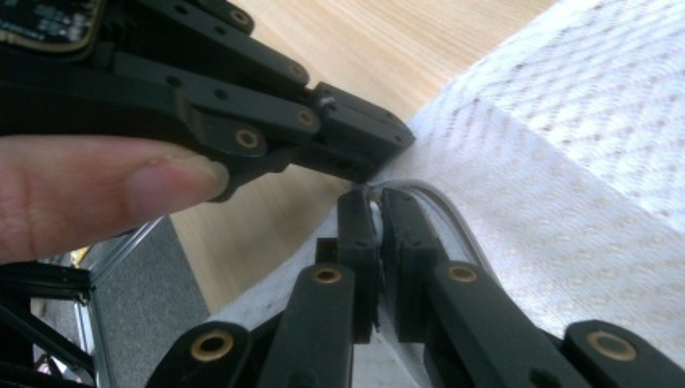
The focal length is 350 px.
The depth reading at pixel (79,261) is 1159 mm.
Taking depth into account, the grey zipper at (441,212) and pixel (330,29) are 121 mm apart.
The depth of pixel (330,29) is 184 mm.
